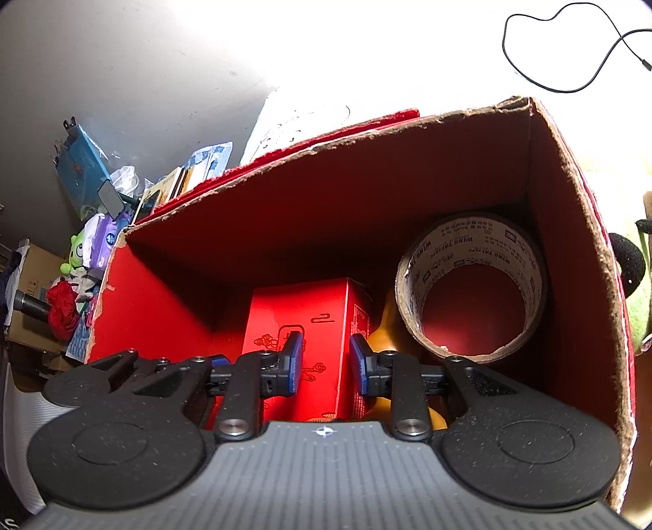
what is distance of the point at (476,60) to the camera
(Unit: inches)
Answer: 11.8 inches
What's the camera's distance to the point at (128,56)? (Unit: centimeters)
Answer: 39.6 centimeters
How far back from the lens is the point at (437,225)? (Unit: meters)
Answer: 0.166 meters
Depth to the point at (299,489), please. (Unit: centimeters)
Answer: 4.1 centimeters
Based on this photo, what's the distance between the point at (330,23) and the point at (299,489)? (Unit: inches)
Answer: 21.5 inches
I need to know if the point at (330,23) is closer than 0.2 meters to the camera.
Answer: No
